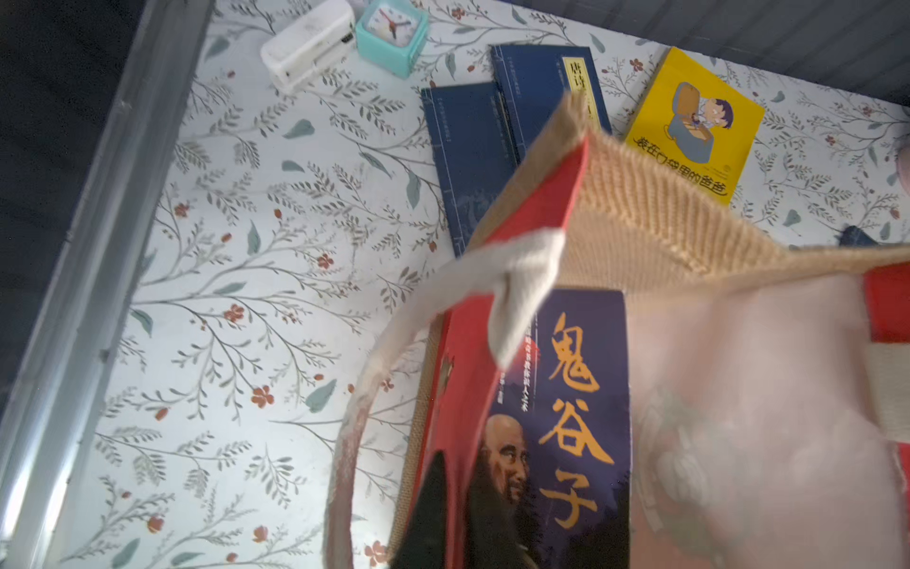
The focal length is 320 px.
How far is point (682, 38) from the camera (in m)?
0.434
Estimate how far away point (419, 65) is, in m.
0.365
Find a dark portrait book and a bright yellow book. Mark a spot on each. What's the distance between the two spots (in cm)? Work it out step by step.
Dark portrait book: pixel (538, 72), depth ≈ 36.6 cm
Bright yellow book: pixel (696, 123), depth ≈ 39.2 cm
Offset in the image plane ≈ 20.6 cm
Depth offset = 39.2 - 36.6 = 2.6 cm
Total distance = sqrt(offset in the image plane^2 + depth offset^2) = sqrt(20.6^2 + 2.6^2) = 20.8 cm
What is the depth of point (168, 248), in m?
0.294
